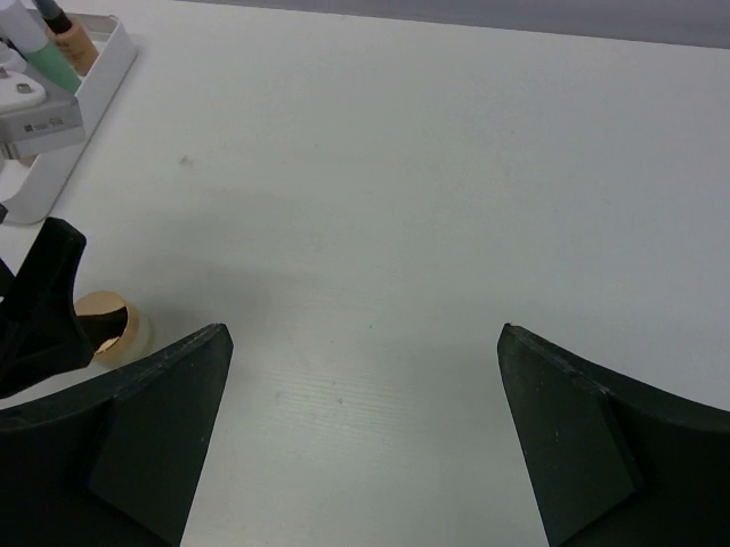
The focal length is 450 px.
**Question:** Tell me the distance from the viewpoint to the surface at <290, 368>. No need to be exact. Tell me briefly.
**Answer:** The surface at <290, 368> appears at a camera distance of 38 cm.

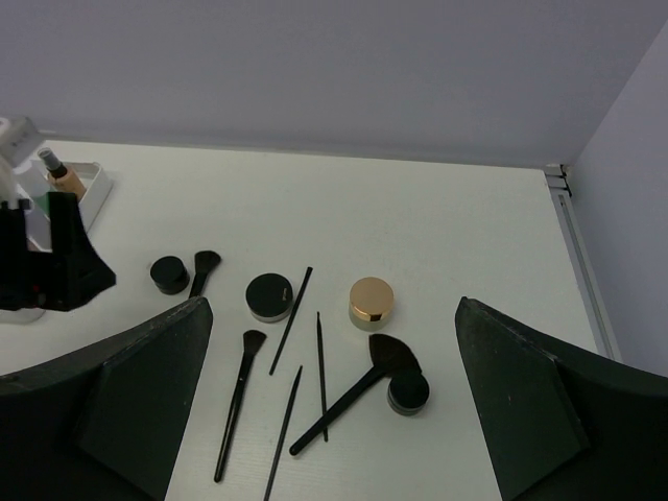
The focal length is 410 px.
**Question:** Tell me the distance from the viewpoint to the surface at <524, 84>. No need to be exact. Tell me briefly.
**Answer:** The surface at <524, 84> appears at a camera distance of 61 cm.

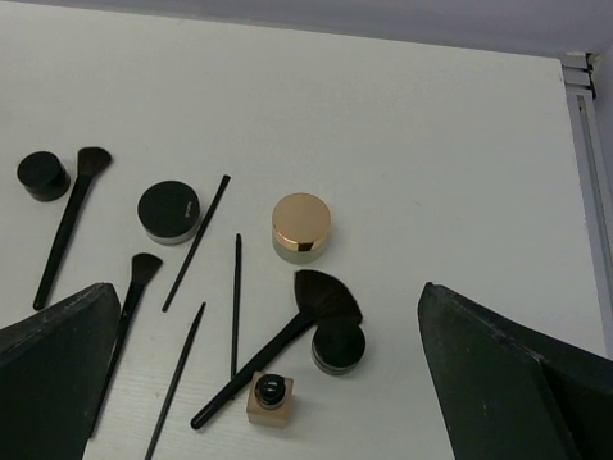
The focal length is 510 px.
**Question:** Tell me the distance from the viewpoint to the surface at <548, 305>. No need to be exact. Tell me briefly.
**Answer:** The surface at <548, 305> appears at a camera distance of 50 cm.

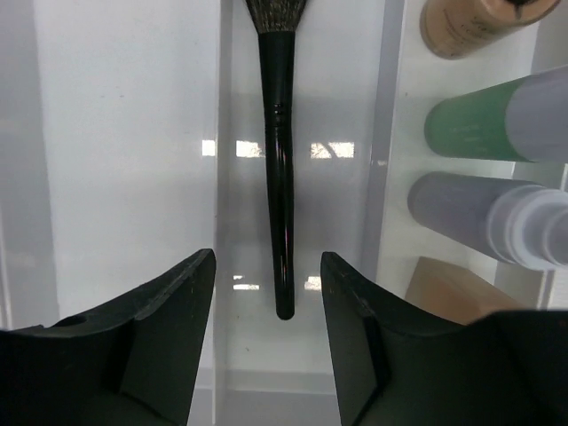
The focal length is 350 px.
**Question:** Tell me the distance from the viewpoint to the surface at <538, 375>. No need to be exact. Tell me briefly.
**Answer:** The surface at <538, 375> appears at a camera distance of 3 cm.

